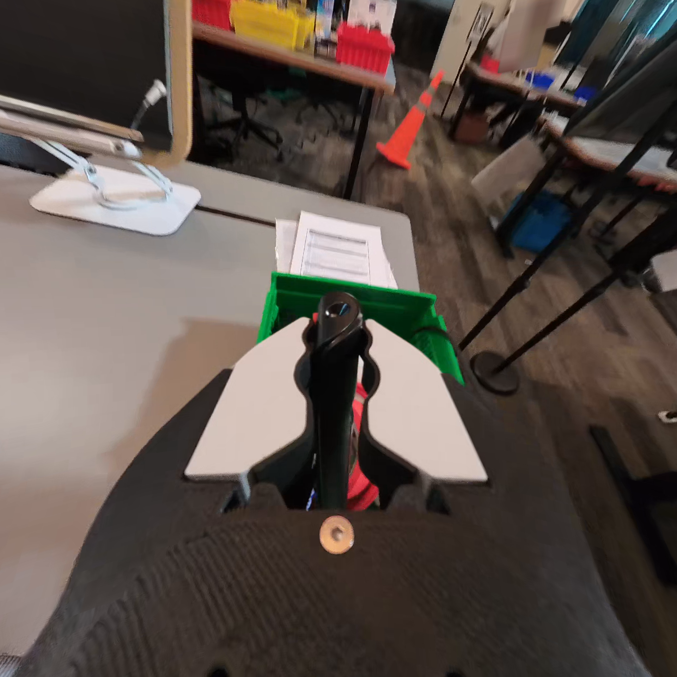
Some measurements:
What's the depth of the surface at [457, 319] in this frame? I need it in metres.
Maybe 1.60 metres.
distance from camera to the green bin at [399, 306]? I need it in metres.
The green bin at [399, 306] sits about 0.38 metres away.
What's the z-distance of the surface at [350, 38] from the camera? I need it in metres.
The surface at [350, 38] sits about 1.29 metres away.
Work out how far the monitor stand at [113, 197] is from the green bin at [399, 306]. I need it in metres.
Roughly 0.53 metres in a straight line.
